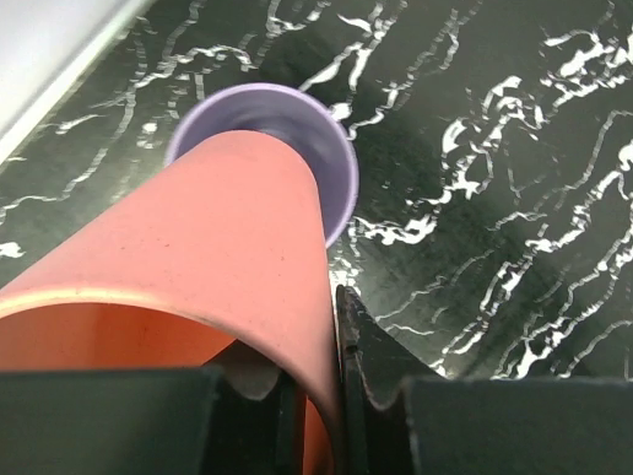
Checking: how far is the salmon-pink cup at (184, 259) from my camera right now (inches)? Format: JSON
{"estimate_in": 3.6}
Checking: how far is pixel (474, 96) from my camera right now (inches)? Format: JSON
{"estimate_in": 13.7}
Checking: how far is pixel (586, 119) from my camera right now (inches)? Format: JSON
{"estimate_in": 14.1}
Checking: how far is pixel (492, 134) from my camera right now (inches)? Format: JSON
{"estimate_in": 14.0}
